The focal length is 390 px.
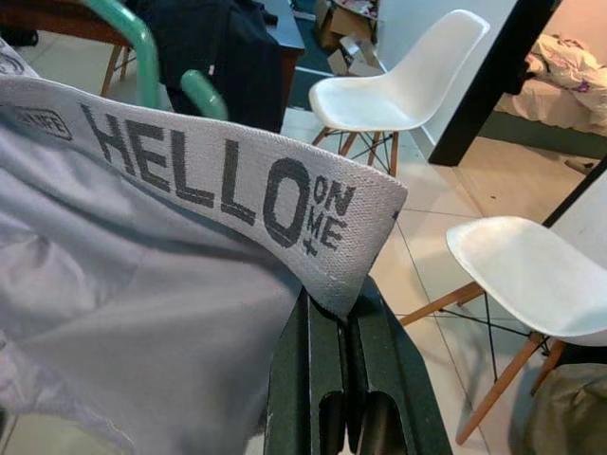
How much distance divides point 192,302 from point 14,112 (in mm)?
96

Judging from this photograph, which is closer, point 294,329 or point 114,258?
point 294,329

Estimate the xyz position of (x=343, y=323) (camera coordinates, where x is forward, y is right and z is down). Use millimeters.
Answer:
(79, 8, 21)

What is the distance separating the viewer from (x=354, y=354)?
0.072m

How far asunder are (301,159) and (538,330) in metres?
0.792

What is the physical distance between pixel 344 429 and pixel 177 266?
0.073 metres

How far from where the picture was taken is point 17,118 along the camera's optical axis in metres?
0.138

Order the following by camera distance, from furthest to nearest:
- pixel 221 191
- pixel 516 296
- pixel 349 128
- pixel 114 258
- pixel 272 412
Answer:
1. pixel 349 128
2. pixel 516 296
3. pixel 114 258
4. pixel 221 191
5. pixel 272 412

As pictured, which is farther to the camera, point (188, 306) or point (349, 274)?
point (188, 306)

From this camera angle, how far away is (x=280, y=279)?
4.26 inches

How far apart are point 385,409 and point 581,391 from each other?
1.068 metres

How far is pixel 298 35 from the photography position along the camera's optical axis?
0.876 m

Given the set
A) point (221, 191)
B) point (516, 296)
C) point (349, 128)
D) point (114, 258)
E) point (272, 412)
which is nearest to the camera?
point (272, 412)

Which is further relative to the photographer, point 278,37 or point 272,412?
point 278,37

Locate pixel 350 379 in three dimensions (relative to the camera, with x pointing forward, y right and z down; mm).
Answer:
(70, 9, 29)

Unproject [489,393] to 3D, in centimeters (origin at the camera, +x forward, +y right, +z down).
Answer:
(85.6, 41.8, 38.3)

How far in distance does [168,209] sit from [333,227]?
6.5 centimetres

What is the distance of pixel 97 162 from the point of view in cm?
13.1

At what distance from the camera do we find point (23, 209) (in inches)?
5.68

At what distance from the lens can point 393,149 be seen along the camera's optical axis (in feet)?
4.311

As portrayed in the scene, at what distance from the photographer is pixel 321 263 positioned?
77 millimetres

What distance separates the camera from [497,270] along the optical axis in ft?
2.767
